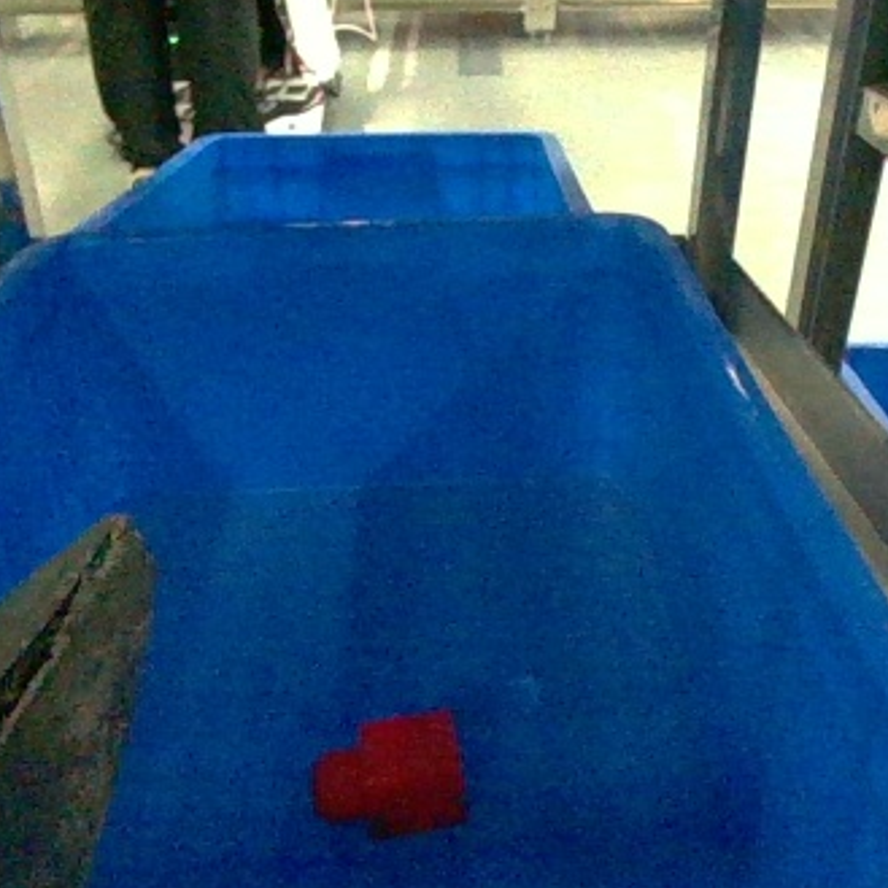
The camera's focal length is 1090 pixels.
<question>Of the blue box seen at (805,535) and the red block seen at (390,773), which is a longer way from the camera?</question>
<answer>As for the blue box seen at (805,535) and the red block seen at (390,773), the farther away is the red block.</answer>
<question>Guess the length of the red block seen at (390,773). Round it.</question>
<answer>Based on the photo, the length of the red block seen at (390,773) is estimated at 2 in.</answer>
